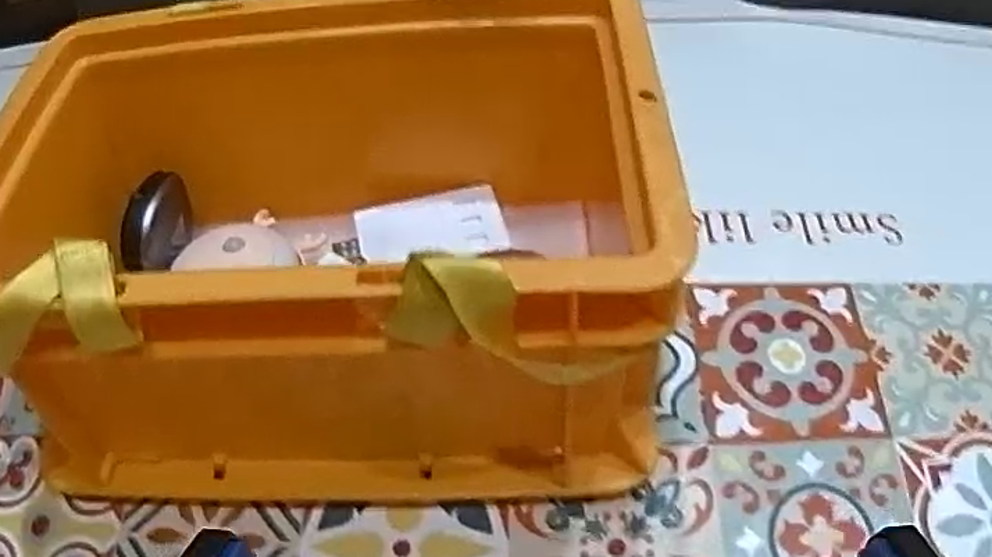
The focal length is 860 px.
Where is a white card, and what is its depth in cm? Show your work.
Location: (461, 222)
Endpoints: (359, 243), (502, 215)
Apparent span = sqrt((502 - 359)**2 + (243 - 215)**2) = 146 px
Actual span ~ 7.5 cm
Distance = focal length * actual span / apparent span = 860 * 7.5 / 146 = 44.2 cm
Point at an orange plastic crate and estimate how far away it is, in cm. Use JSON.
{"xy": [261, 385], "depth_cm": 30.9}
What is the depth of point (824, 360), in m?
0.424
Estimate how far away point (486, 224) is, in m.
0.437
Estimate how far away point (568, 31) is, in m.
0.386
